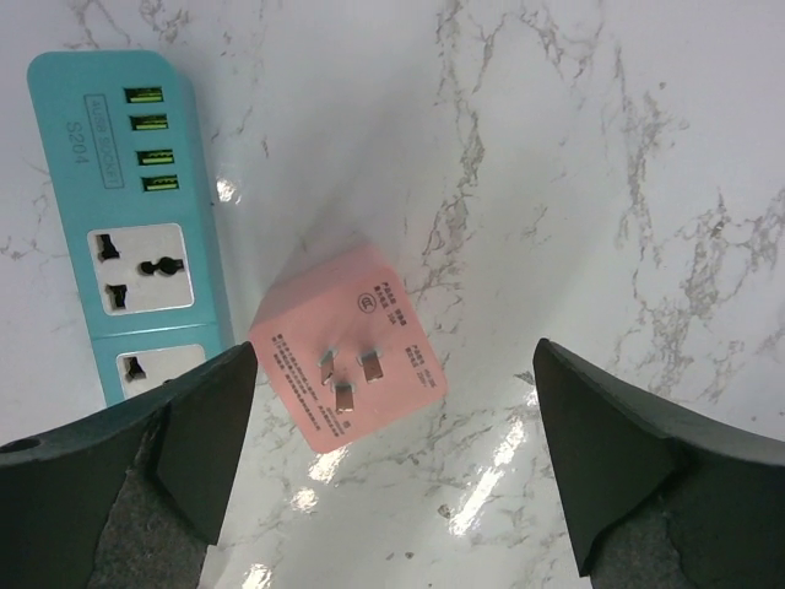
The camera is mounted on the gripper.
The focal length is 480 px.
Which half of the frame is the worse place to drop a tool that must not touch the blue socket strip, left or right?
Left
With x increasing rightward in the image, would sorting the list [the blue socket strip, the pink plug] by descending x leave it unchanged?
No
